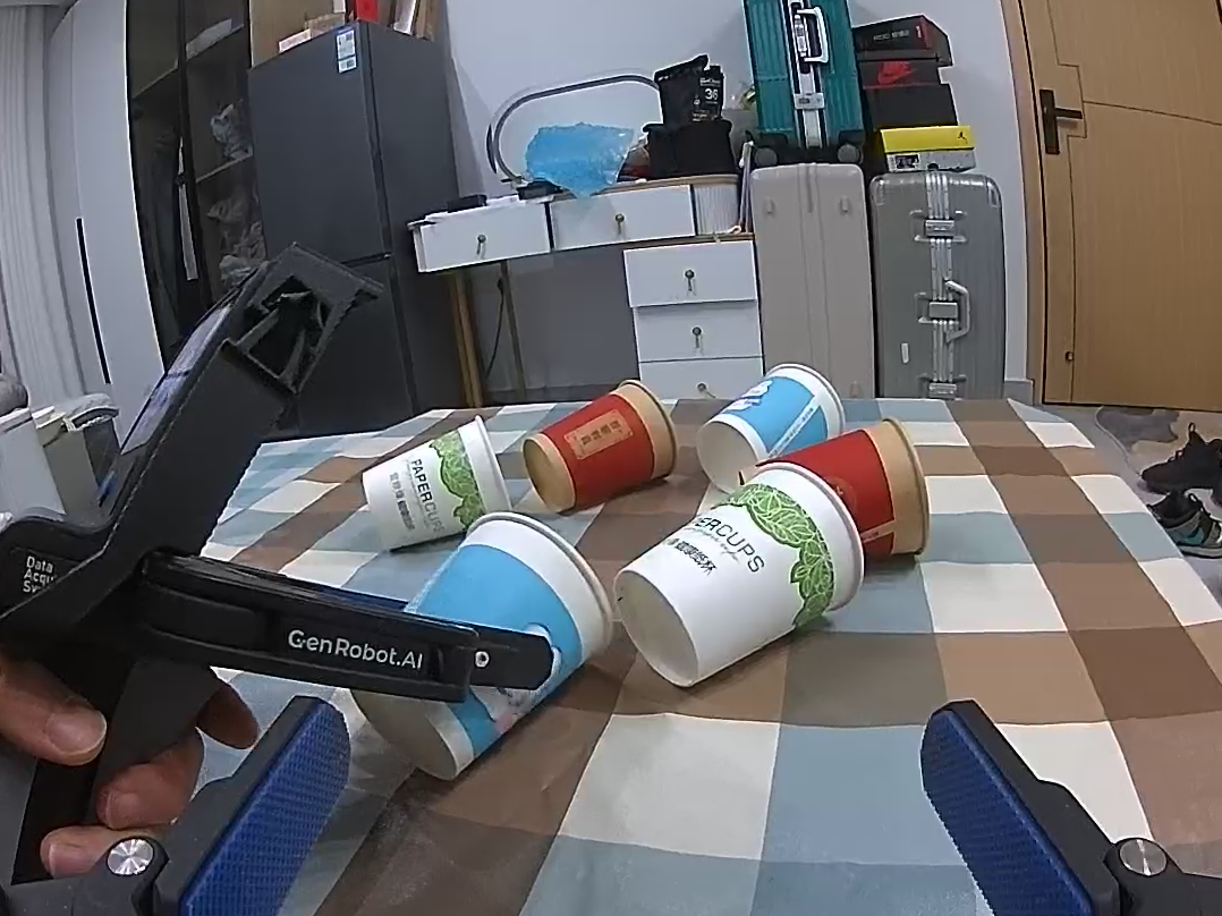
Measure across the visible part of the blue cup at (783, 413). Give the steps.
True span ≈ 10.5 cm
Endpoints: (699, 458), (833, 388)
Span in the image = √((833 - 699)² + (458 - 388)²) = 151 px
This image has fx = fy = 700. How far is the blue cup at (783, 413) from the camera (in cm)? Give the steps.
Distance from the camera = focal length · true span / span in the image = 700 · 10.5 / 151 = 48.7 cm
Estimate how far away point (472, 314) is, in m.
2.277
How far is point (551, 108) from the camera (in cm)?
201.2
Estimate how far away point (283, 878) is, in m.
0.081
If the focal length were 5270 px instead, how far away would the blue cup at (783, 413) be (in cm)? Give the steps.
Distance from the camera = focal length · true span / span in the image = 5270 · 10.5 / 151 = 366.5 cm
